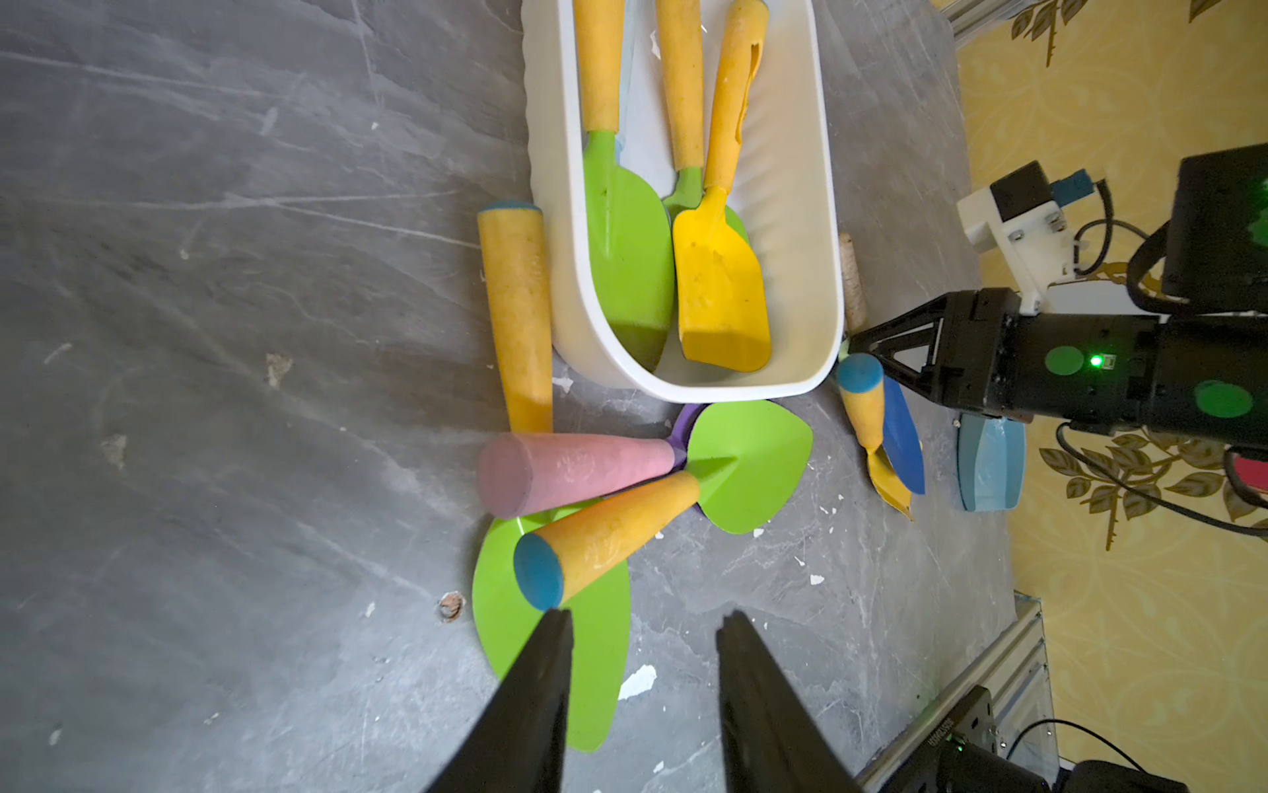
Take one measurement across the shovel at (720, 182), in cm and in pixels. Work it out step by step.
Real size ~ 17.0 cm
Endpoints: (720, 56), (722, 366)
Size in the image = sqrt((722 - 720)**2 + (366 - 56)**2) = 310 px
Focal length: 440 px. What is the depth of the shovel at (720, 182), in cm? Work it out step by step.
Depth = focal length * real size / size in the image = 440 * 17.0 / 310 = 24.1 cm
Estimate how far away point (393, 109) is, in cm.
18.1
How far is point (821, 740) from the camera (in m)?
0.06
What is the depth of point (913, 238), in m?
0.46
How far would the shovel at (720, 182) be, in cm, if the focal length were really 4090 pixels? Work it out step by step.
Depth = focal length * real size / size in the image = 4090 * 17.0 / 310 = 224.3 cm
